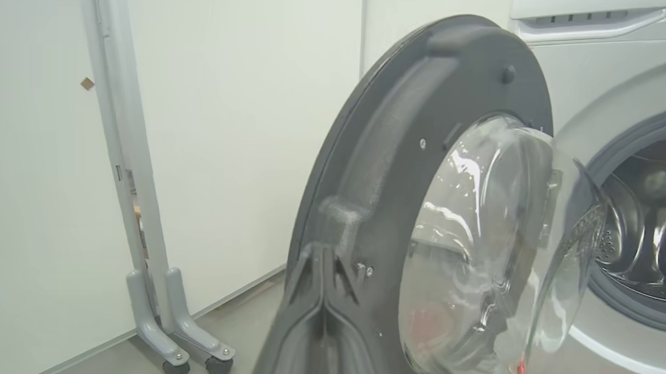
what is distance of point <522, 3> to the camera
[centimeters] 44.4 centimeters
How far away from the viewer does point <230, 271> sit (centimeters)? 88.0 centimeters
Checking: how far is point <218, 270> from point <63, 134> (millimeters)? 465 millimeters
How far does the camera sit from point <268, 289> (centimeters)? 96.3 centimeters
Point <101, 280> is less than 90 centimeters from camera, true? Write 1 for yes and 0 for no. 1
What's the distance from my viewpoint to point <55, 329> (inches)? 24.6 inches
